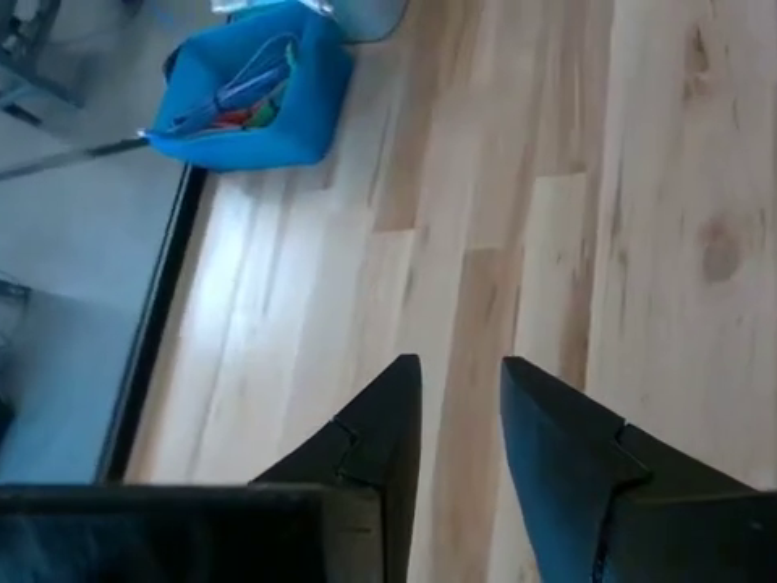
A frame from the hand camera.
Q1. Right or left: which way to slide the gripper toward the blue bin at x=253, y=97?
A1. Left.

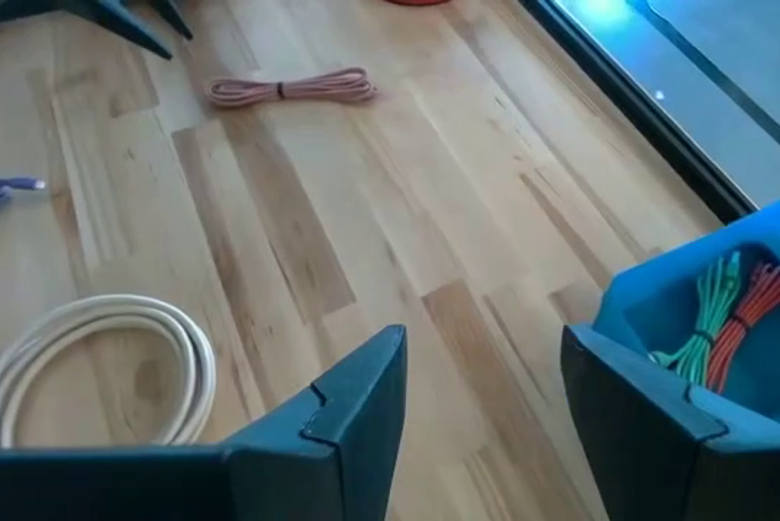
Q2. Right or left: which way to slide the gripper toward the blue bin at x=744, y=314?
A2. Right.

